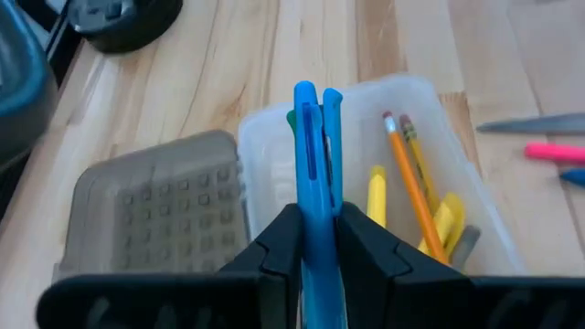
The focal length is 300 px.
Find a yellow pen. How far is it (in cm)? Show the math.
Location: (409, 132)
Opposite edges: (403, 114), (436, 210)
Size in pixels = sqrt((436 - 403)**2 + (210 - 114)**2) = 102 px
Real size ~ 6.8 cm
Distance from the camera = focal length * real size / size in pixels = 300 * 6.8 / 102 = 20.0 cm
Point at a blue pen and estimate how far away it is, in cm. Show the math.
Location: (317, 136)
Opposite edges: (298, 205), (341, 204)
Size in pixels = sqrt((341 - 298)**2 + (205 - 204)**2) = 43 px
Real size ~ 1.4 cm
Distance from the camera = focal length * real size / size in pixels = 300 * 1.4 / 43 = 9.8 cm
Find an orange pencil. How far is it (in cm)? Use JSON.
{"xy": [415, 193], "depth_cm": 17.9}
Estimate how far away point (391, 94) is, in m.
0.198
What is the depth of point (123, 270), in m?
0.217
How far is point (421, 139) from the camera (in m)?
0.200
